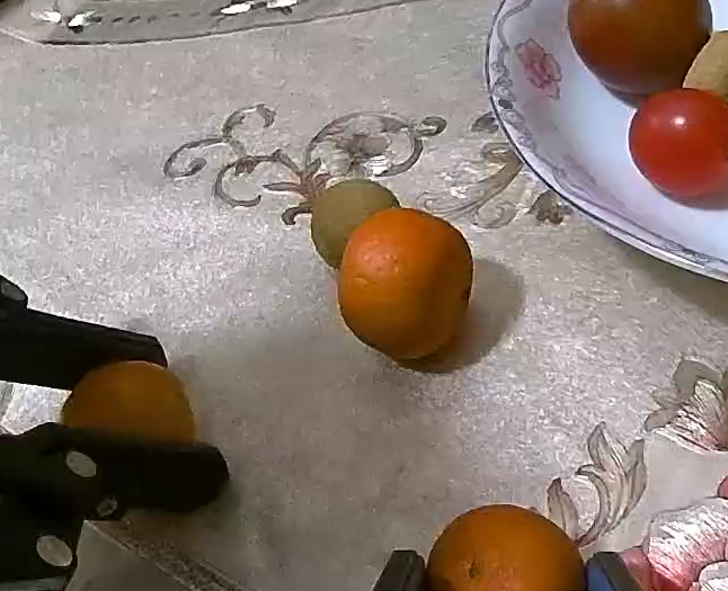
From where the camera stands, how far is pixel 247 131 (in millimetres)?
275

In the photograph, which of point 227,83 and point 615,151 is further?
point 227,83

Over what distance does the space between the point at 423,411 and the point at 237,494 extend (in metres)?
0.049

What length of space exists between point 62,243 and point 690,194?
196 mm

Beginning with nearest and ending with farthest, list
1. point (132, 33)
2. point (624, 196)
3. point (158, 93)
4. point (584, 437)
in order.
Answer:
point (584, 437) < point (624, 196) < point (158, 93) < point (132, 33)

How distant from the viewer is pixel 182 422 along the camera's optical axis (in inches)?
7.70

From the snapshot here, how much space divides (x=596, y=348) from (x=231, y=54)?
18.7cm

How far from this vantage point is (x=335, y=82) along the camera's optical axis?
279 mm

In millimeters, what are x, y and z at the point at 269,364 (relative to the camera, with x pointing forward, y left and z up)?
(216, 25, -18)

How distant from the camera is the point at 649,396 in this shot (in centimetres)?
17.9

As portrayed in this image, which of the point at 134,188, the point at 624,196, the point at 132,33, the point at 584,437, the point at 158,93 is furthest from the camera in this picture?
the point at 132,33

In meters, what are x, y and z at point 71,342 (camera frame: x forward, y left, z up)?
(0.194, 0.071, -0.010)

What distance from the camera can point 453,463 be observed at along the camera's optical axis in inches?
7.25

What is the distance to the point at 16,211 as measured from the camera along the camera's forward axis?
0.940 feet

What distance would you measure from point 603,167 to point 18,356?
153mm

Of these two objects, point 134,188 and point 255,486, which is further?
point 134,188

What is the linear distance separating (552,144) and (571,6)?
0.048 m

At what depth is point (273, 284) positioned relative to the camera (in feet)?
0.761

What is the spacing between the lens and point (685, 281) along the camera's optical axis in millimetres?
194

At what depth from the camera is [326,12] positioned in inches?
12.07

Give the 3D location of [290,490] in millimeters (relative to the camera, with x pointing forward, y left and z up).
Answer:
(193, 18, -45)

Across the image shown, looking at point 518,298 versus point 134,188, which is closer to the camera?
point 518,298

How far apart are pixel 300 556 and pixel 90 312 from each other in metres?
0.108
